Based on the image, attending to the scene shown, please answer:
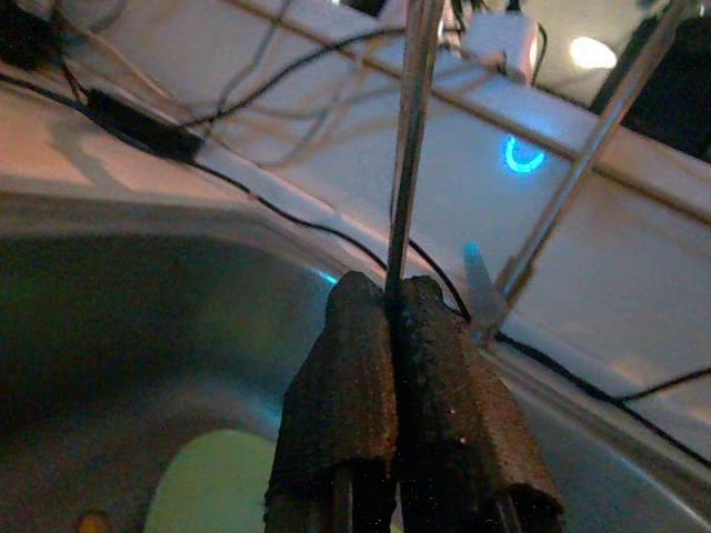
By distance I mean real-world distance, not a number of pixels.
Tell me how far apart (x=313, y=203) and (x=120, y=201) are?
0.229 metres

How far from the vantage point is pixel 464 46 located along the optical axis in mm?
426

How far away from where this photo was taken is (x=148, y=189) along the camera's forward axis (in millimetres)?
394

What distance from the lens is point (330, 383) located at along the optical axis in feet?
0.209

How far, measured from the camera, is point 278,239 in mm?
435

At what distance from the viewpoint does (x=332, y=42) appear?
1.554ft

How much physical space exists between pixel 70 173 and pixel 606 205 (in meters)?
0.467

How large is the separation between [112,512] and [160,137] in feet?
1.284

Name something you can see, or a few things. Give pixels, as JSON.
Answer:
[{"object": "thin metal utensil", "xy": [409, 133]}]

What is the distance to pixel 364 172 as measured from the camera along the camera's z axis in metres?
0.498

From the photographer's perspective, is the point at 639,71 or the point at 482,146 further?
the point at 482,146

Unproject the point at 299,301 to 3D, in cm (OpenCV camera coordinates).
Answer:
(-5.2, 3.8, 41.8)

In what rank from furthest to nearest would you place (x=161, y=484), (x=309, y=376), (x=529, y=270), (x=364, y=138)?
1. (x=364, y=138)
2. (x=529, y=270)
3. (x=161, y=484)
4. (x=309, y=376)

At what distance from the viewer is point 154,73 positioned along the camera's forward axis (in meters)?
0.569

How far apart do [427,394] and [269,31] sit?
1.756ft

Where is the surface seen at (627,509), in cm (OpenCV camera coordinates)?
(20.9, 19.0, 33.7)

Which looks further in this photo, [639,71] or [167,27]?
[167,27]

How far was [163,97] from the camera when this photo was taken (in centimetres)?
56.3
